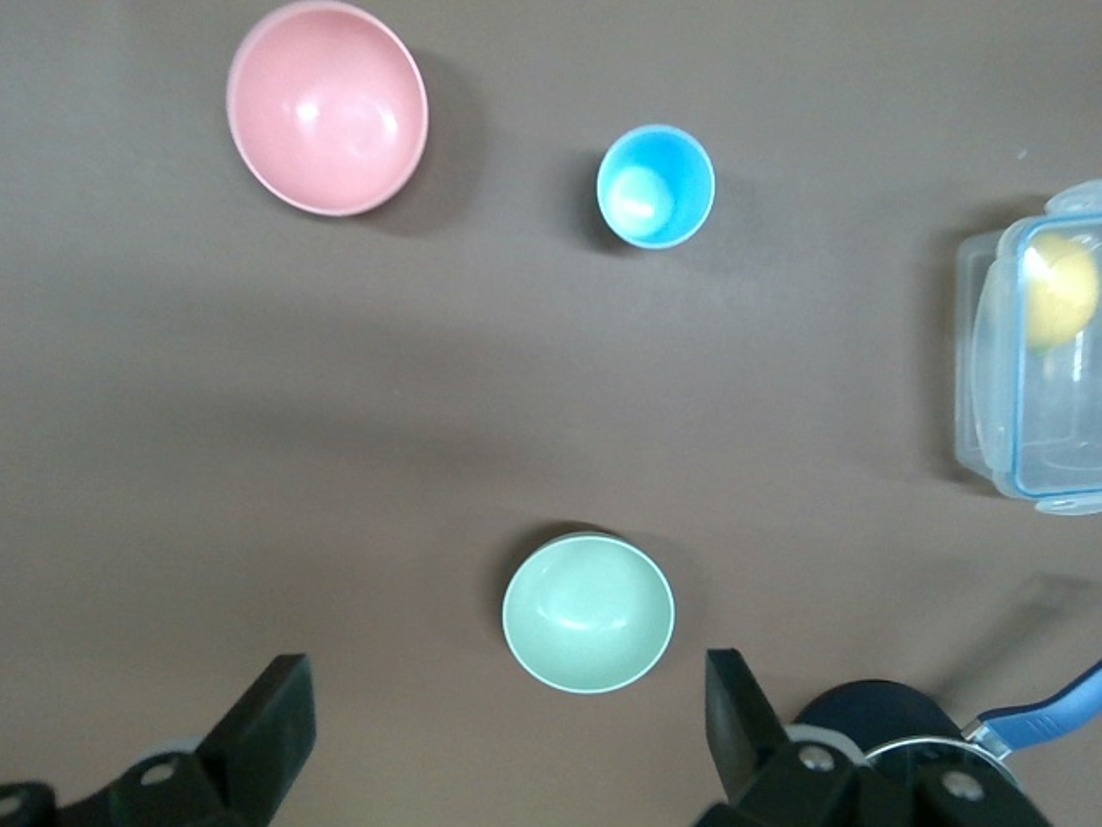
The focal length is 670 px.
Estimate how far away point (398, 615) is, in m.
0.578
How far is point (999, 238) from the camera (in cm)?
48.5
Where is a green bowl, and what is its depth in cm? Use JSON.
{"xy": [588, 612], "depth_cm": 56.7}
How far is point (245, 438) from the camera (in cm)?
54.5
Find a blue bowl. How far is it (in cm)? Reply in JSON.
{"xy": [656, 180], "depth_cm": 49.5}
